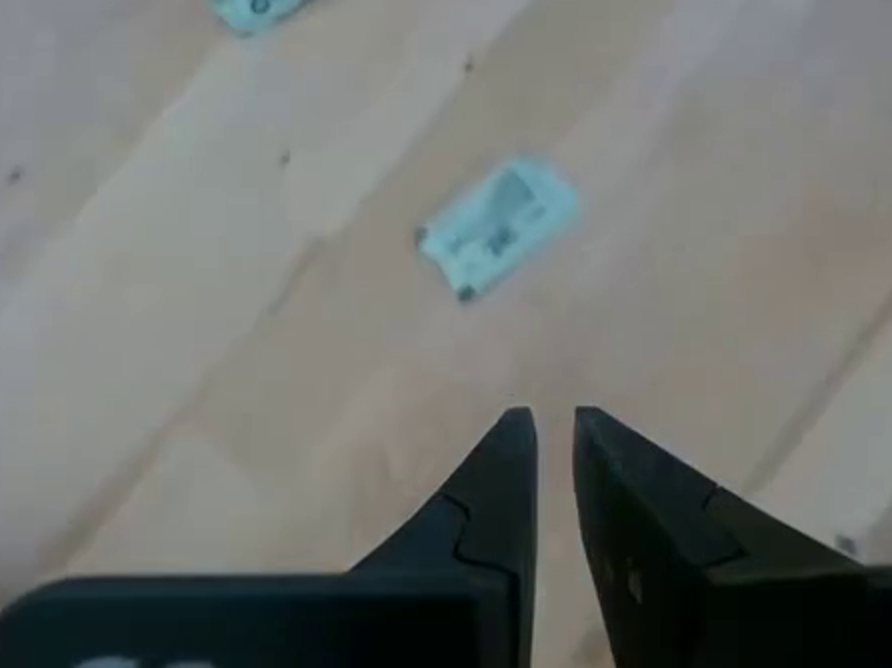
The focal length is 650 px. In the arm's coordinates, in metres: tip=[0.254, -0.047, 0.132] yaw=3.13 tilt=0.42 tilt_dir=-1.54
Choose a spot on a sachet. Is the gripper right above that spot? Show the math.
Sachet: pixel (499, 225)
Spot straight below the gripper: (521, 390)
Gap right in the image ≈ -0.009 m
Gap up in the image ≈ 0.064 m
Image right, in the arm's axes = (cos(yaw), sin(yaw)) = (cos(3.13), sin(3.13)) = (-1.000, 0.012)
Image up, in the arm's axes = (-sin(yaw), cos(yaw)) = (-0.012, -1.000)
Move = gap right × image right + gap up × image up = -0.009 × (-1.000, 0.012) + 0.064 × (-0.012, -1.000) = (0.008, -0.064) m
New position = tip + move = (0.254, -0.047) + (0.008, -0.064) = (0.262, -0.111) m
Distance to move = √(0.008² + (-0.064)²) = 0.064 m
Lined up (within 0.02 m)? 0.064 ≥ 0.02, so no
